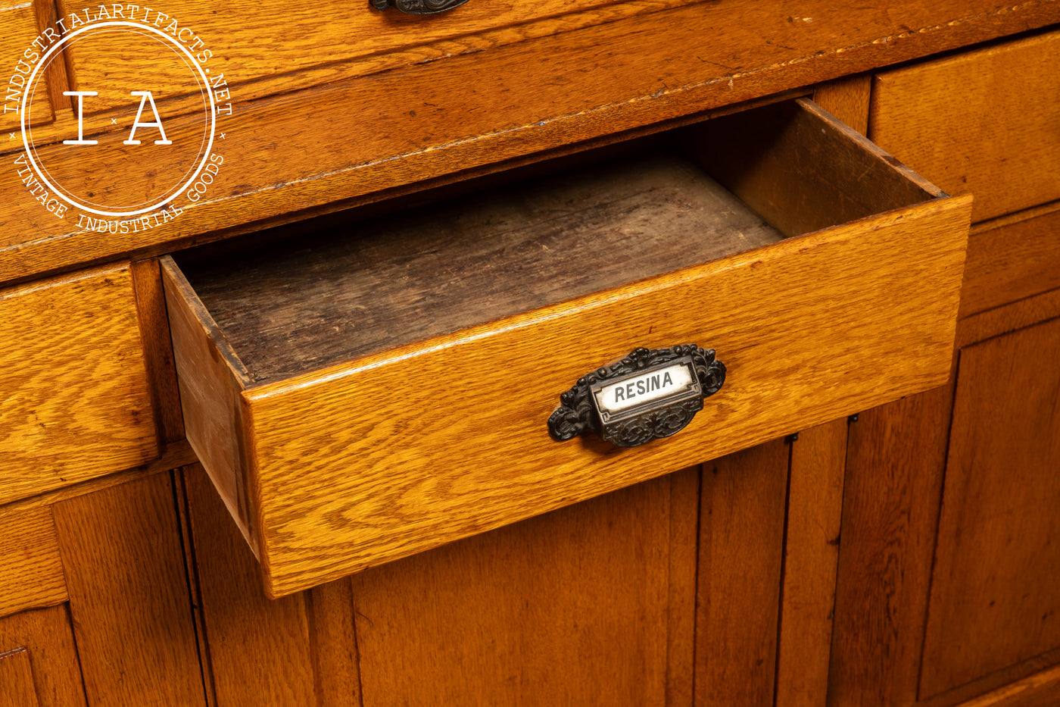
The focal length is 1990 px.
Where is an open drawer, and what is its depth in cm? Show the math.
Position in the image: (545, 304)
Opposite edges: (188, 437), (964, 221)
Apparent size = sqrt((964 - 188)^2 + (437 - 221)^2) = 806 px
Real size: about 48.0 cm
Depth = focal length * real size / apparent size = 1990 * 48.0 / 806 = 118.5 cm
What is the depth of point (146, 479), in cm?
124.4
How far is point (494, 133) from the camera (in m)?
1.211
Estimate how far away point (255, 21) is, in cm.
112.6
